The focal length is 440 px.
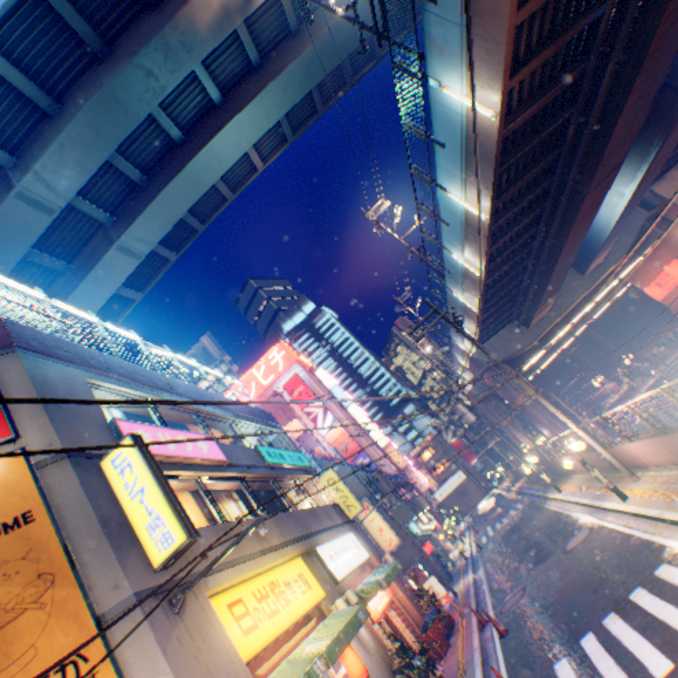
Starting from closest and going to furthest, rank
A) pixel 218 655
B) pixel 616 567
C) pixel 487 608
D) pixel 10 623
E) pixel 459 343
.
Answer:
pixel 10 623 → pixel 218 655 → pixel 616 567 → pixel 487 608 → pixel 459 343

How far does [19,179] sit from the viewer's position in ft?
56.6

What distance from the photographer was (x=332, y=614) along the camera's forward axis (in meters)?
12.3

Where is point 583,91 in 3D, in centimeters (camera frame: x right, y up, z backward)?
(707, 722, -1317)

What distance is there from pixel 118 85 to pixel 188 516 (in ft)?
57.9

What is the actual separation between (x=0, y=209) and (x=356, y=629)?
2024cm

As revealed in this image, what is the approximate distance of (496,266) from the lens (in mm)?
22388

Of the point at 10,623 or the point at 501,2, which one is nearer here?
the point at 10,623

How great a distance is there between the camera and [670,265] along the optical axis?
3671 cm

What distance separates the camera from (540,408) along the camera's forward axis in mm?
30917

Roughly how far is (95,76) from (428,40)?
14237 mm

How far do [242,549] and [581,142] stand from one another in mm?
15969

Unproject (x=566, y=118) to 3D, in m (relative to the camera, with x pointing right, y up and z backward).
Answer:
(7.10, 6.97, -14.26)

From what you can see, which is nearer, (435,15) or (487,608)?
(435,15)

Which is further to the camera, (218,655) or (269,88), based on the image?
(269,88)

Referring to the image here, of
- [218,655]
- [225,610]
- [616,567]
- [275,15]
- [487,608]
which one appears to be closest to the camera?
[218,655]

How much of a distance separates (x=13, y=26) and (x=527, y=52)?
17779 mm

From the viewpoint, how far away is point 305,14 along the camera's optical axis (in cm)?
1593

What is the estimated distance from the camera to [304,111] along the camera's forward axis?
27.1 meters

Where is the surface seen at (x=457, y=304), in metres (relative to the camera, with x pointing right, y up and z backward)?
(7.14, 2.17, -27.43)

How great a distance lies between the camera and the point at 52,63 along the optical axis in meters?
16.6

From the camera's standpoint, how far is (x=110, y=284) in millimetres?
23728

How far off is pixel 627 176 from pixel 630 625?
2073cm
